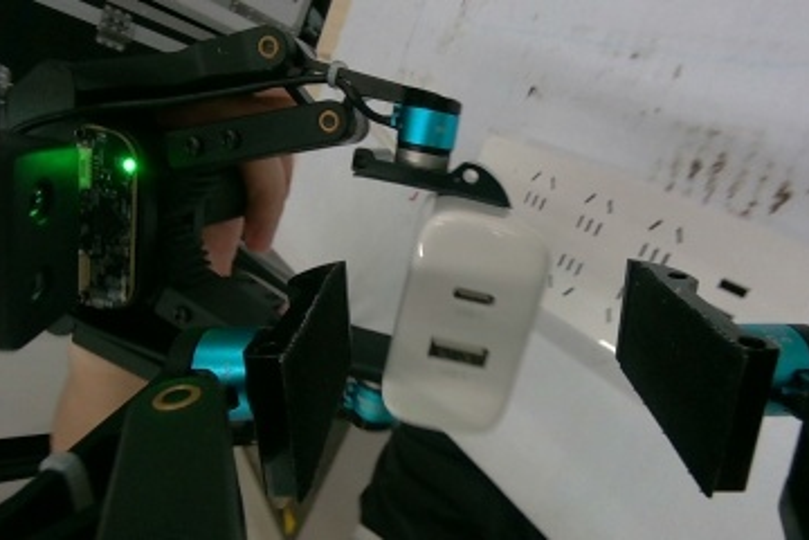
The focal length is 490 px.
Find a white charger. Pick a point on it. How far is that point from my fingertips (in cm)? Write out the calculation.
Where the fingertips would meet: at (473, 298), depth: about 11.2 cm
White charger: at (473, 286), depth: about 12.5 cm
Forward = object depth - fingertip depth = 12.5 - 11.2 = 1.3 cm
Right of the fingertips: about 0.1 cm
Down from the fingertips: about -0.2 cm
Distance = sqrt(forward^2 + right^2 + down^2) = sqrt(1.3^2 + 0.1^2 + (-0.2)^2) = 1.3 cm
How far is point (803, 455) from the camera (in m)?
0.065
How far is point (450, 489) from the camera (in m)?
0.397
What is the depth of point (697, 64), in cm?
27.9
